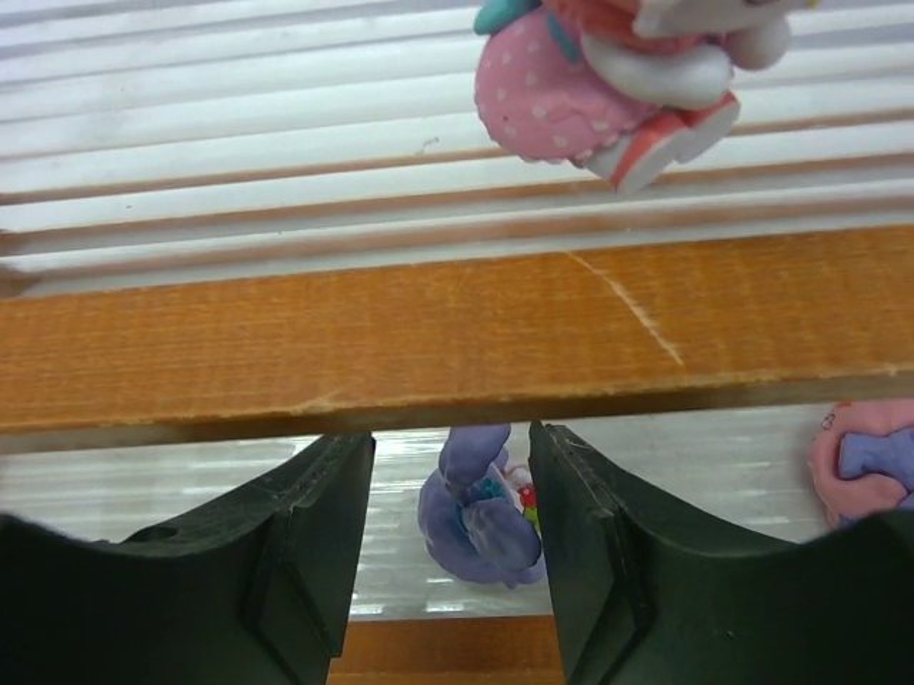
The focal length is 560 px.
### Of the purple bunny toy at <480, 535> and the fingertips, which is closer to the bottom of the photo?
The purple bunny toy at <480, 535>

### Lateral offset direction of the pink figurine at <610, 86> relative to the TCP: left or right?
Right

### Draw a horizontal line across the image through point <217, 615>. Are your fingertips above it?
Yes

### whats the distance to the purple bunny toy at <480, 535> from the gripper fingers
3.4 centimetres

